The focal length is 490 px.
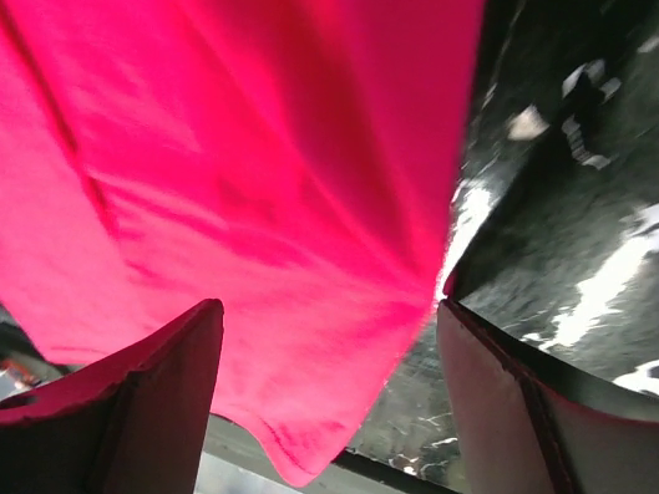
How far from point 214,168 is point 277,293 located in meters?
0.055

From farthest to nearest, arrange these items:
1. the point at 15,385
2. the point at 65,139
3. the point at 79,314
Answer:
the point at 15,385
the point at 79,314
the point at 65,139

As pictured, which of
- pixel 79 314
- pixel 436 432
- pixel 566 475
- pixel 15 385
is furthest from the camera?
pixel 15 385

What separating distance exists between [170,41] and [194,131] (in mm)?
24

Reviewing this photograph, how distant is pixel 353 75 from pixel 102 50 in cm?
6.6

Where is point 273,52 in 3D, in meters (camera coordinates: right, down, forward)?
(-0.012, -0.042, 0.104)

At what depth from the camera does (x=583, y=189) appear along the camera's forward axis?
4.07 inches

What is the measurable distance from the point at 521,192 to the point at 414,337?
0.077 meters

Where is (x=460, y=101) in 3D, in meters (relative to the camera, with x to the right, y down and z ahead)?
(0.027, -0.030, 0.099)

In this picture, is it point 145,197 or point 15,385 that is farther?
point 15,385

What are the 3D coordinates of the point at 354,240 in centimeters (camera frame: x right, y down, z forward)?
(0.7, -0.2, 13.5)

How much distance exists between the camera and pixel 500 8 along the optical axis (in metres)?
0.083

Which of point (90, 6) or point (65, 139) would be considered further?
point (65, 139)

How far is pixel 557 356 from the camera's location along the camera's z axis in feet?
0.497

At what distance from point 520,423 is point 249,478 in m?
0.445

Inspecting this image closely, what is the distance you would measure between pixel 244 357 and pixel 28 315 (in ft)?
0.504

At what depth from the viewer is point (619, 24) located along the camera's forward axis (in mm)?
78

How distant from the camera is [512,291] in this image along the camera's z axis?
137mm

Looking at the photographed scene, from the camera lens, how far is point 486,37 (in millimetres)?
87

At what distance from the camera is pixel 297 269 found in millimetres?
158

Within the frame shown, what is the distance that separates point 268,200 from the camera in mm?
138

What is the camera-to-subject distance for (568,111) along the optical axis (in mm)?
92

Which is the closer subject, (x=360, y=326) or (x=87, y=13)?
(x=87, y=13)
